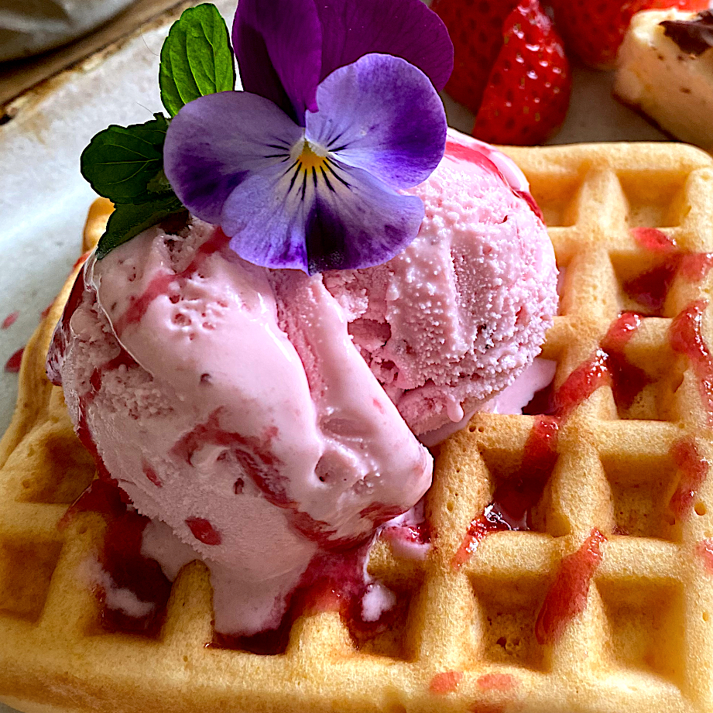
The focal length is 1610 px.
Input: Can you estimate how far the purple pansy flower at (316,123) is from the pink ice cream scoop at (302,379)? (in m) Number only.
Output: 0.033
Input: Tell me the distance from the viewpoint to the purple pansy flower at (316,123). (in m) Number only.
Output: 0.205
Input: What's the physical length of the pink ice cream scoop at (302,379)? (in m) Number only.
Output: 0.066
